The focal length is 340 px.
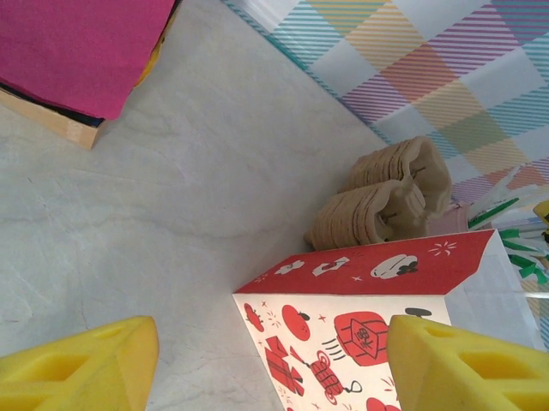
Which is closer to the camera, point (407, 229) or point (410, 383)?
point (410, 383)

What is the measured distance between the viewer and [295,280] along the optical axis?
1.161 feet

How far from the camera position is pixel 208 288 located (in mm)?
401

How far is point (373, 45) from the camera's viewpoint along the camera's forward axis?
0.53 meters

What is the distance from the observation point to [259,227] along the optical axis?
46.0 centimetres

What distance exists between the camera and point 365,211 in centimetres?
39.0

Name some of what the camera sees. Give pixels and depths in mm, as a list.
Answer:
- wooden holder (51, 120): 313 mm

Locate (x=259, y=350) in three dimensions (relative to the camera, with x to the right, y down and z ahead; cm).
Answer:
(-1.3, 17.9, 41.7)

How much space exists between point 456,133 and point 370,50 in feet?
0.80

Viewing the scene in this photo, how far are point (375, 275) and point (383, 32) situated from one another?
39.7 centimetres

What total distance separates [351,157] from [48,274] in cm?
48.2

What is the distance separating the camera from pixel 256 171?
0.48m

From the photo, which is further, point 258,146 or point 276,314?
point 258,146

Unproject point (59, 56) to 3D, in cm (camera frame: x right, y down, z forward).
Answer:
(-19.8, -14.1, 31.4)

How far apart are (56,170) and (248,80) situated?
11.49 inches

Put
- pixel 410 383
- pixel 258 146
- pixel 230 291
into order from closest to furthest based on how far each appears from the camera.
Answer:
pixel 410 383 → pixel 230 291 → pixel 258 146

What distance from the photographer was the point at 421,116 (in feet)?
2.06

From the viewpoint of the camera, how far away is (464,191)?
784 millimetres
